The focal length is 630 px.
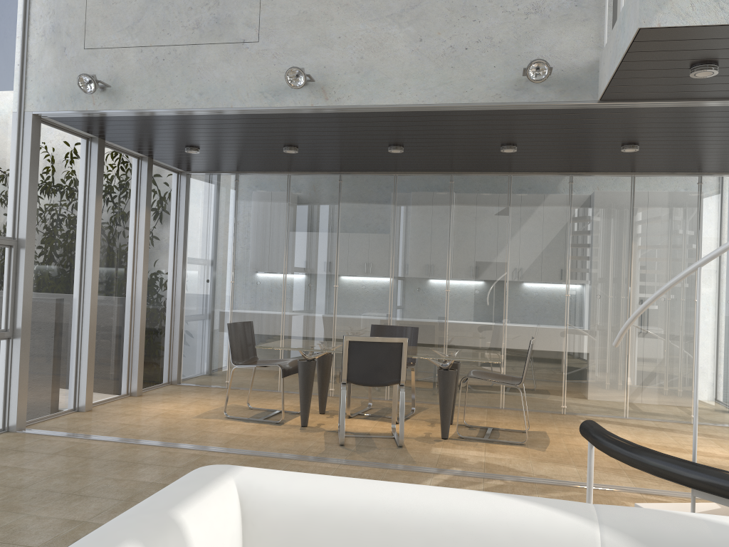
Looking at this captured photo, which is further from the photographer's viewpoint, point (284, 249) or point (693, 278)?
point (284, 249)

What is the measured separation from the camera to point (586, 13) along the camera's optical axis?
175 inches

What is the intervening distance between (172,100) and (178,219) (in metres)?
3.13

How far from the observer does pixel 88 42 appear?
5.25m

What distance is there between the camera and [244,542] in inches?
75.6

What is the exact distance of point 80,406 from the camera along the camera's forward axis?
6.19m

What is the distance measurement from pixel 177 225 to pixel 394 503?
6.72 metres

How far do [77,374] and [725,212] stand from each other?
690 cm

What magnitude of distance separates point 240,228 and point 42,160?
2.63m

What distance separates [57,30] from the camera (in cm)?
531

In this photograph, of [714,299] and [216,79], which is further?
[714,299]

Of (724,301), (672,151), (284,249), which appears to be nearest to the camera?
(672,151)

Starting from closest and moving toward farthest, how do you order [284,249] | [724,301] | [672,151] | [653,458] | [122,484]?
[653,458], [122,484], [672,151], [724,301], [284,249]

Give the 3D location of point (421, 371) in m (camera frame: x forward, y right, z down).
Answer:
(7.36, 0.67, 1.14)

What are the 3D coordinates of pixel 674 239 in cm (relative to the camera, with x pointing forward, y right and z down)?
(685, 337, -37)

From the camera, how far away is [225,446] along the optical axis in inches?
201

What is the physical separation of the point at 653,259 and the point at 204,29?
16.9 feet

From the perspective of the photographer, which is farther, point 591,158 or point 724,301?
point 724,301

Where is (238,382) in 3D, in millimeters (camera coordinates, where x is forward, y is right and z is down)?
(7795, -1551, 1349)

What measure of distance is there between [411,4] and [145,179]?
3828 mm

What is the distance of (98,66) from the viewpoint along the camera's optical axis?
522cm

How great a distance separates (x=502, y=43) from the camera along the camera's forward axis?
15.0ft

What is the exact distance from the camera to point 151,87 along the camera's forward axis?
202 inches
